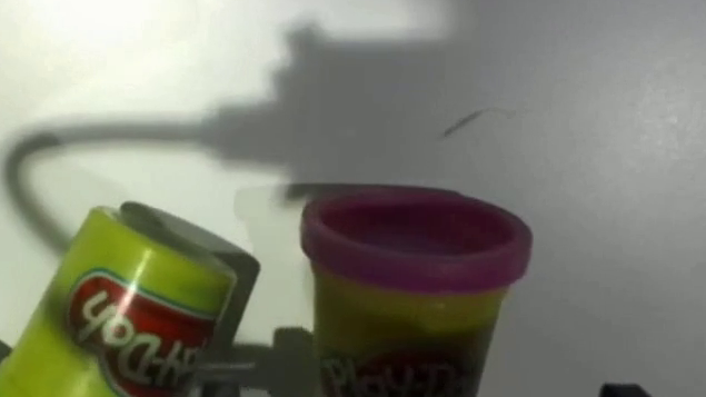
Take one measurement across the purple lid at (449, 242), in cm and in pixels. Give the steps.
Physical size ~ 4.8 cm
Opposite edges: (302, 230), (530, 249)
Apparent size = sqrt((530 - 302)**2 + (249 - 230)**2) = 229 px
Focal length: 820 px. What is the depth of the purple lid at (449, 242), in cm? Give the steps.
Depth = focal length * physical size / apparent size = 820 * 4.8 / 229 = 17.2 cm
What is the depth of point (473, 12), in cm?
19.4
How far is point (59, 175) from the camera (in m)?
0.208
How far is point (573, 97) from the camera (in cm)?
19.9
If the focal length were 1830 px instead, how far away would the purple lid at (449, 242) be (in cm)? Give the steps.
Depth = focal length * physical size / apparent size = 1830 * 4.8 / 229 = 38.4 cm
